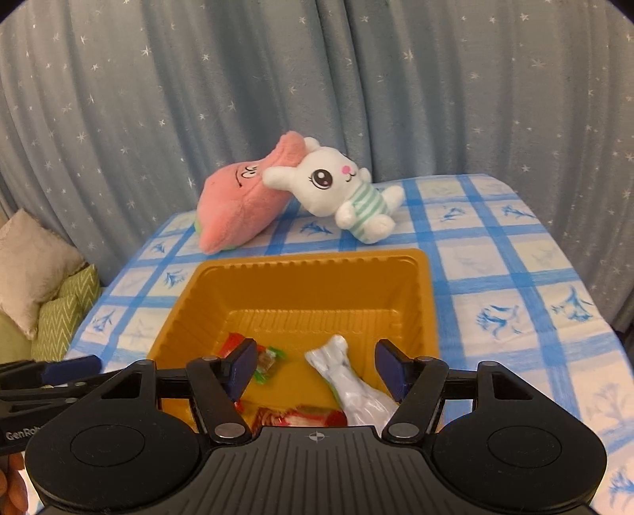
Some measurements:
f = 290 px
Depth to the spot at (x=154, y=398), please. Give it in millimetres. about 63 mm
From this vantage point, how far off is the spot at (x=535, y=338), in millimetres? about 244 mm
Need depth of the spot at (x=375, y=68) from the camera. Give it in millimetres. about 474 mm
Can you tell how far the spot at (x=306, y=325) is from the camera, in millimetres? about 332 mm
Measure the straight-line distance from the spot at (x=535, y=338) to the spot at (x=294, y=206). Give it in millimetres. about 470 mm
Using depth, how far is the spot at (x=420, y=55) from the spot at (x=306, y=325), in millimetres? about 516 mm
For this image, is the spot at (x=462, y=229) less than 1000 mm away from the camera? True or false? true
